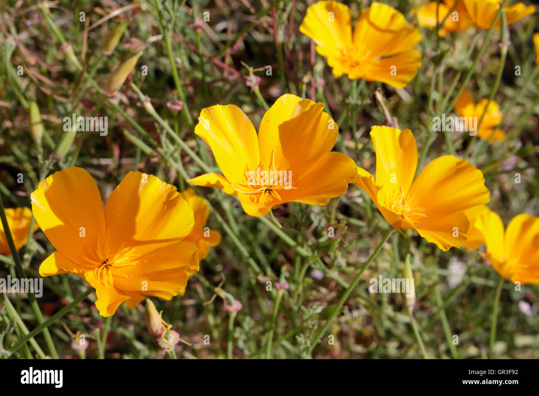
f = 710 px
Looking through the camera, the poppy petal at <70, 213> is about 220 mm away.
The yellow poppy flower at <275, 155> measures 51 mm across.
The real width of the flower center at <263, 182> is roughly 18 mm.
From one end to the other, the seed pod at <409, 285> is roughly 19 mm.
